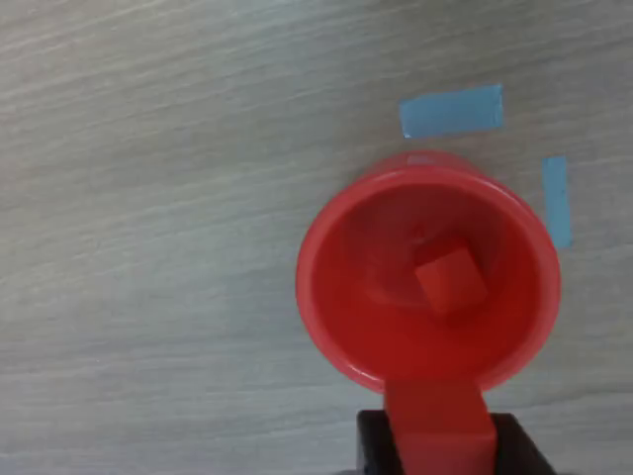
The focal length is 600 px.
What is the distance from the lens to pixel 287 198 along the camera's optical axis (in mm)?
297

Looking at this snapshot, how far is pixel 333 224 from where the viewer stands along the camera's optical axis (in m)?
0.23

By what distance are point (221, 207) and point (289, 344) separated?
0.08 meters

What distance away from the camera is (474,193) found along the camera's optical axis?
208mm

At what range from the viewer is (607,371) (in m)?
0.30

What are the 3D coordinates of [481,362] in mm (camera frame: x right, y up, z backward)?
(65, -48, -238)

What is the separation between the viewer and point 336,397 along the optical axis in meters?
0.33

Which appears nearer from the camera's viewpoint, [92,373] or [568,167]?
[568,167]

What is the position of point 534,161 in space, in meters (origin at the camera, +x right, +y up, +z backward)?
(0.098, 0.035, -0.273)

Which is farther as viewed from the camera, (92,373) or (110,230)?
(92,373)

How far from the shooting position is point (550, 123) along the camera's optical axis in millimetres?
267

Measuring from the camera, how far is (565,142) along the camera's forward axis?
0.880 ft

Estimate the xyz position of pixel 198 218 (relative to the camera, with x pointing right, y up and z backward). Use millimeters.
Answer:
(-60, 11, -308)

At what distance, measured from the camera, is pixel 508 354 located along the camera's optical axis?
228 millimetres

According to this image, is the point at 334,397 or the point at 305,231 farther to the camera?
the point at 334,397

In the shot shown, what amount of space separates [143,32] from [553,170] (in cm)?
19.6

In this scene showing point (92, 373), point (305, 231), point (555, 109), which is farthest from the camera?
point (92, 373)

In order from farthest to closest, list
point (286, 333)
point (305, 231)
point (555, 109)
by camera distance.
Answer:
point (286, 333) > point (305, 231) > point (555, 109)

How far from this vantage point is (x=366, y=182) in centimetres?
21.7

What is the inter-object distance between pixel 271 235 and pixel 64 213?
11.0cm

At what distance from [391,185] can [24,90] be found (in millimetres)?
195

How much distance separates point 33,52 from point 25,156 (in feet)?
0.17

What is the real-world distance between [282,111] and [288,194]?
40 millimetres
